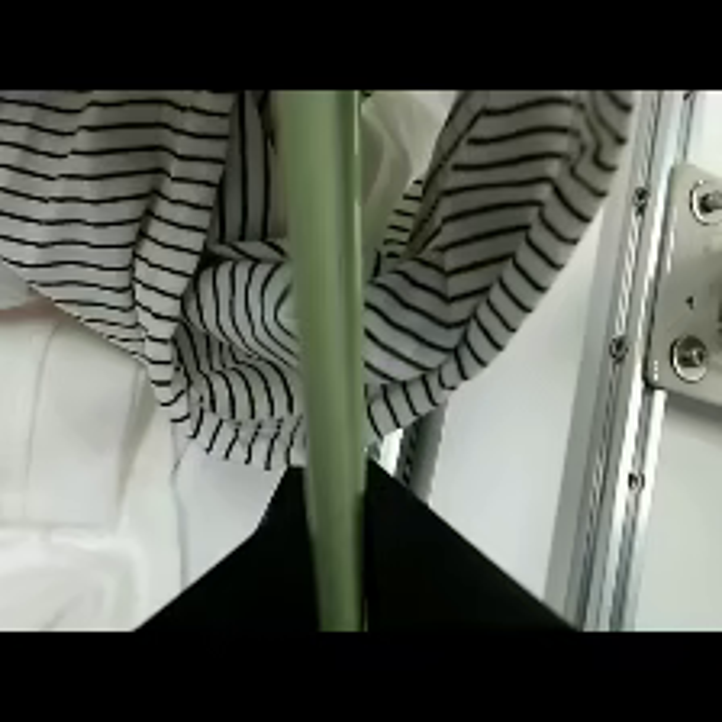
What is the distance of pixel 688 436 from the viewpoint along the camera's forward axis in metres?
0.340

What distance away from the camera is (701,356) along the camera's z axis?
1.040 feet

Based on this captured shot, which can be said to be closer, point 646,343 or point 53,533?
point 53,533

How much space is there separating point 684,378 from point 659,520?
0.207 feet

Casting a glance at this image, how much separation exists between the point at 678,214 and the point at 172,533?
9.52 inches

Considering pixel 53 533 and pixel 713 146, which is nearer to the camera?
pixel 53 533

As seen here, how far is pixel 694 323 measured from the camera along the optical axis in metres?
0.318

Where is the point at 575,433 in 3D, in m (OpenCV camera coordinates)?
(0.098, 0.025, 0.317)

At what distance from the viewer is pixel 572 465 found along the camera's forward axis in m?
0.315

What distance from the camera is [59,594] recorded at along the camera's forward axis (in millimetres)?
227

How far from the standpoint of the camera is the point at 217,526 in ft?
0.836

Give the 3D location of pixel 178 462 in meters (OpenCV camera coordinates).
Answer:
(-0.051, 0.029, 0.250)

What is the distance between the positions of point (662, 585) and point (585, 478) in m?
0.062

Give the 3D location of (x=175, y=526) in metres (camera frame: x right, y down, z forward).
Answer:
(-0.051, 0.049, 0.246)

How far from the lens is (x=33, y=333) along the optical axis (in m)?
0.229

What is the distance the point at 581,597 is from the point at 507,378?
0.091m

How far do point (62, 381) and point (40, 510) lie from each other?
1.52 inches

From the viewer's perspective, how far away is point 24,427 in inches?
8.96

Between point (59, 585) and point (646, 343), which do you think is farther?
point (646, 343)

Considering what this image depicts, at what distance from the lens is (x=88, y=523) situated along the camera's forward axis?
23.4cm

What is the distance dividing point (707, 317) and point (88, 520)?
254 mm
